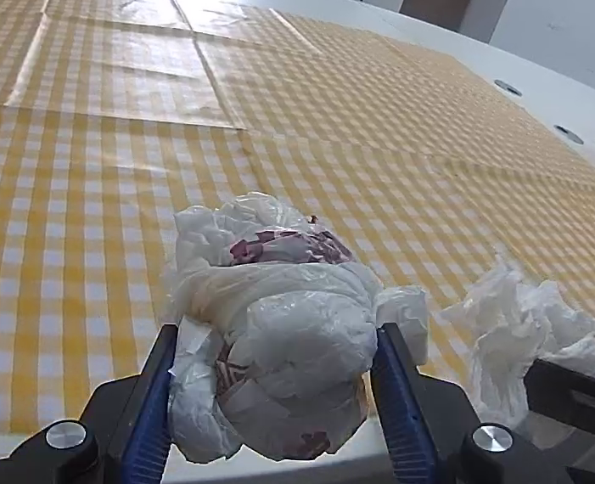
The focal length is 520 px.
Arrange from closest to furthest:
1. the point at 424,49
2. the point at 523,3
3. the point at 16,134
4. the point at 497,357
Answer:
the point at 497,357
the point at 16,134
the point at 424,49
the point at 523,3

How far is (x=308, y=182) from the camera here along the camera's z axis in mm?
387

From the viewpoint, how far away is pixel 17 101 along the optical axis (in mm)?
353

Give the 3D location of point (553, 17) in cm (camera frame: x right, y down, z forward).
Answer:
(140.7, -119.4, 240.3)

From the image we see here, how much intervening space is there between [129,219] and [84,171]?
2.14 inches

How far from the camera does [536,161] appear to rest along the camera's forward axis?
62.7cm

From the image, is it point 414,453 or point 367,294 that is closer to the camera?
point 414,453

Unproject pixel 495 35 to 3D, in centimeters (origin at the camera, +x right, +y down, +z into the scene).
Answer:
(103.0, -104.9, 240.6)

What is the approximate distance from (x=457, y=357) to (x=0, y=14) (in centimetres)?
59.2

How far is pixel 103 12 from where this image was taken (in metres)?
0.597

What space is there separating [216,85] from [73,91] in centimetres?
14.8

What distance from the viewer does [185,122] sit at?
40.5cm

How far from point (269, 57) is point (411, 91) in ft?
0.678

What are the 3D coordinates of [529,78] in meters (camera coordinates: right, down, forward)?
(0.586, -0.402, 1.175)

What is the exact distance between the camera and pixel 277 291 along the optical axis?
11.6 centimetres

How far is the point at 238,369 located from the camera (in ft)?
0.357

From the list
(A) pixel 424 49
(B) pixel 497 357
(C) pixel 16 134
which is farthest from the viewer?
(A) pixel 424 49

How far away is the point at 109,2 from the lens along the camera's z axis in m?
0.639

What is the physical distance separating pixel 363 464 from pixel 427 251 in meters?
0.184

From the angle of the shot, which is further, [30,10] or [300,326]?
[30,10]

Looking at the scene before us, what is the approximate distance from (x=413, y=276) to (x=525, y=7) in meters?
2.608

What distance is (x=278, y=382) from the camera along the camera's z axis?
106mm
